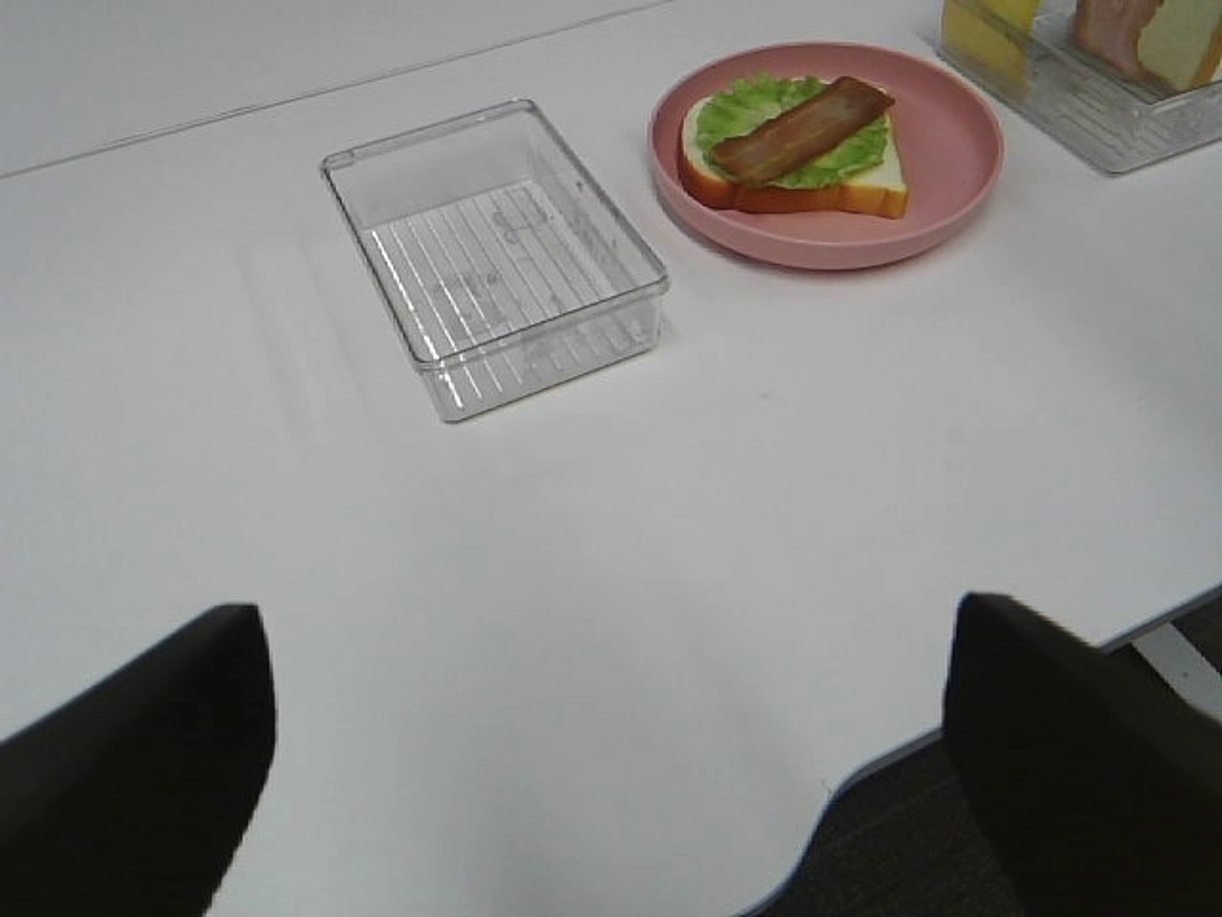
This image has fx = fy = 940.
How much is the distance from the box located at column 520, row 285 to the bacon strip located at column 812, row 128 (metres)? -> 0.198
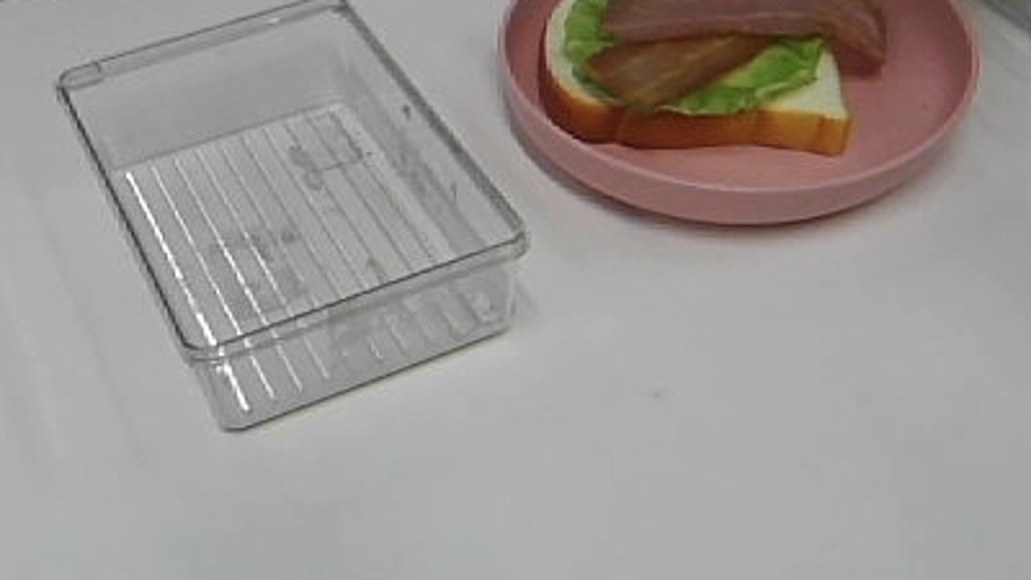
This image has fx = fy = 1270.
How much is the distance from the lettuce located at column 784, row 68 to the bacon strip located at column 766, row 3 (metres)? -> 0.035
